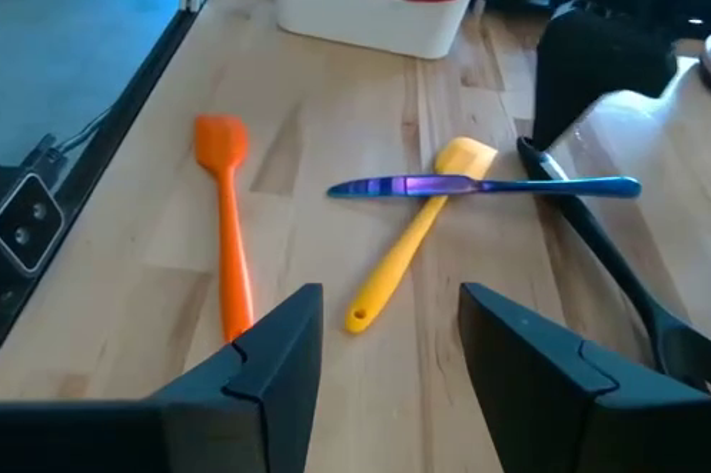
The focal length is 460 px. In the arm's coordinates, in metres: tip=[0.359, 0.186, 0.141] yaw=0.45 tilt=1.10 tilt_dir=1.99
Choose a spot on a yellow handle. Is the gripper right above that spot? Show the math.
Yellow handle: at (378, 289)
Going straight down, the gripper lands at: (355, 469)
Offset right in the picture: about 0.013 m
Offset up in the picture: about 0.096 m
Picture right, in the arm's axes = (cos(yaw), sin(yaw)) = (cos(0.45), sin(0.45)) = (0.900, 0.435)
Picture up, in the arm's axes = (-sin(yaw), cos(yaw)) = (-0.435, 0.900)
Move = offset right * picture right + offset up * picture up = 0.013 * (0.900, 0.435) + 0.096 * (-0.435, 0.900) = (-0.030, 0.092) m
New position = tip + move = (0.359, 0.186) + (-0.030, 0.092) = (0.329, 0.278) m
Length of the move = sqrt((-0.030)^2 + 0.092^2) = 0.097 m
Lined up (within 0.02 m)? 0.097 >= 0.02, so no
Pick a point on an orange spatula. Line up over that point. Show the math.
Orange spatula: at (219, 127)
Going straight down, the gripper lands at: (355, 469)
Offset right in the picture: about -0.106 m
Offset up in the picture: about 0.230 m
Picture right, in the arm's axes = (cos(yaw), sin(yaw)) = (cos(0.45), sin(0.45)) = (0.900, 0.435)
Picture up, in the arm's axes = (-sin(yaw), cos(yaw)) = (-0.435, 0.900)
Move = offset right * picture right + offset up * picture up = -0.106 * (0.900, 0.435) + 0.230 * (-0.435, 0.900) = (-0.195, 0.161) m
New position = tip + move = (0.359, 0.186) + (-0.195, 0.161) = (0.164, 0.347) m
Length of the move = sqrt((-0.195)^2 + 0.161^2) = 0.253 m
Lined up before moving (within 0.02 m)? 0.253 >= 0.02, so no
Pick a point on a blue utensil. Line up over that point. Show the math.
Blue utensil: at (428, 185)
Going straight down, the gripper lands at: (355, 469)
Offset right in the picture: about 0.051 m
Offset up in the picture: about 0.184 m
Picture right, in the arm's axes = (cos(yaw), sin(yaw)) = (cos(0.45), sin(0.45)) = (0.900, 0.435)
Picture up, in the arm's axes = (-sin(yaw), cos(yaw)) = (-0.435, 0.900)
Move = offset right * picture right + offset up * picture up = 0.051 * (0.900, 0.435) + 0.184 * (-0.435, 0.900) = (-0.034, 0.188) m
New position = tip + move = (0.359, 0.186) + (-0.034, 0.188) = (0.325, 0.374) m
Length of the move = sqrt((-0.034)^2 + 0.188^2) = 0.191 m
Lined up before moving (within 0.02 m)? 0.191 >= 0.02, so no
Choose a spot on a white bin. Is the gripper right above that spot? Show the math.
White bin: at (346, 15)
Going straight down, the gripper lands at: (355, 469)
Offset right in the picture: about -0.012 m
Offset up in the picture: about 0.386 m
Picture right, in the arm's axes = (cos(yaw), sin(yaw)) = (cos(0.45), sin(0.45)) = (0.900, 0.435)
Picture up, in the arm's axes = (-sin(yaw), cos(yaw)) = (-0.435, 0.900)
Move = offset right * picture right + offset up * picture up = -0.012 * (0.900, 0.435) + 0.386 * (-0.435, 0.900) = (-0.179, 0.342) m
New position = tip + move = (0.359, 0.186) + (-0.179, 0.342) = (0.180, 0.528) m
Length of the move = sqrt((-0.179)^2 + 0.342^2) = 0.386 m
Lined up (within 0.02 m)? 0.386 >= 0.02, so no
